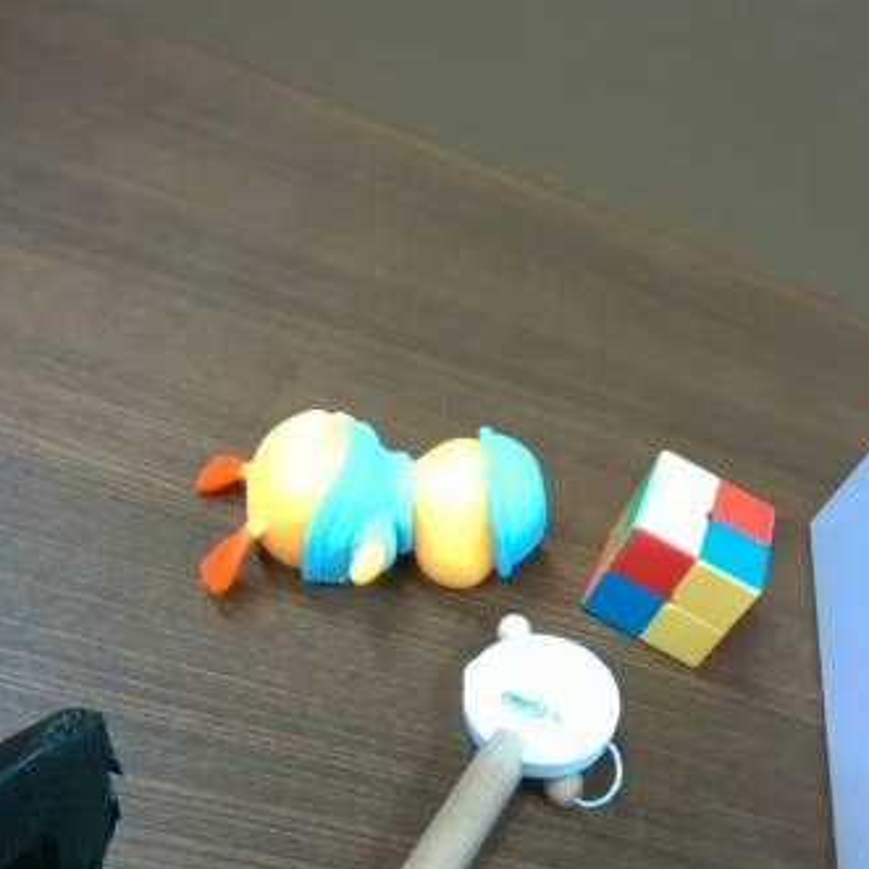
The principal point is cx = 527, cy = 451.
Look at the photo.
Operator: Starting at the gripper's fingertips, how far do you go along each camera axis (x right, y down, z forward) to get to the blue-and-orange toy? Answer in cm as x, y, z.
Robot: (-5.4, -1.6, 17.4)
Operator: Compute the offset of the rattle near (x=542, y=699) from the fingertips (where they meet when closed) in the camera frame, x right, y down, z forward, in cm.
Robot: (0.7, 4.5, 17.5)
